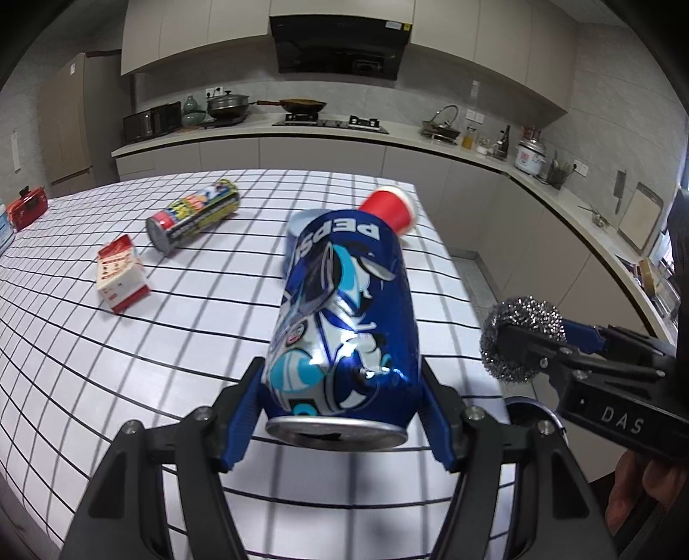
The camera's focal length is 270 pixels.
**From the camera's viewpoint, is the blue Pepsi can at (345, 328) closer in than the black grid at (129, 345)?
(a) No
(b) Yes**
b

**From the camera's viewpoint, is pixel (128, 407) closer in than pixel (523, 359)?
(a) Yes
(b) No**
b

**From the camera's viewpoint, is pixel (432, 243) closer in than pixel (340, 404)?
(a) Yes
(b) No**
b

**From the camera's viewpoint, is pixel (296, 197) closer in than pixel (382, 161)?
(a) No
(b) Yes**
b

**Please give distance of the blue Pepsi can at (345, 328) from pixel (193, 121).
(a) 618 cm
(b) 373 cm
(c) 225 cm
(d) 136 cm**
c

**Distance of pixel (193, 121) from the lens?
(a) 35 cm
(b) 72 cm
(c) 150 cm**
c

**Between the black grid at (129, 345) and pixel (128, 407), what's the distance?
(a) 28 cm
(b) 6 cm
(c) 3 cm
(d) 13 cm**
b

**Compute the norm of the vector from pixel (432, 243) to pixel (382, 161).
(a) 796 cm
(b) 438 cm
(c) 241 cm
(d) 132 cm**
d

